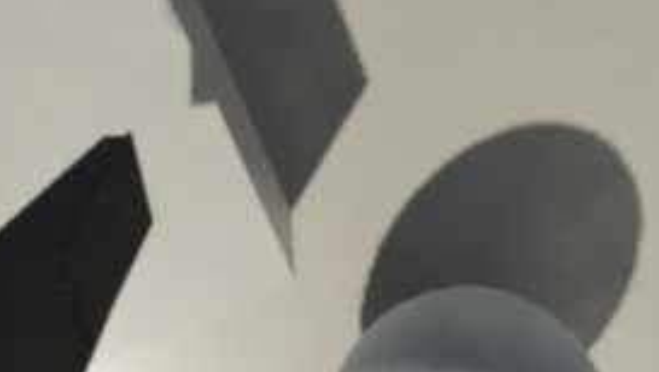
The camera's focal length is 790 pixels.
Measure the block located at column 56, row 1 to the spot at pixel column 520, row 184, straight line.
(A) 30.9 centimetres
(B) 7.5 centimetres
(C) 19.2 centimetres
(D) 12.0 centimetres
D

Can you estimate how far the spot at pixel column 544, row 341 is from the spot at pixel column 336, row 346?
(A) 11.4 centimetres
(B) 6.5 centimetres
B

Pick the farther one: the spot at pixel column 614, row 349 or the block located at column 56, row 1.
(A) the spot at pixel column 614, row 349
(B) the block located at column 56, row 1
A

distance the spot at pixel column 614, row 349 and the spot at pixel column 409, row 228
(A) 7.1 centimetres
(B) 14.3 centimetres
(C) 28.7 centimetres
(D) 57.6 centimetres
A

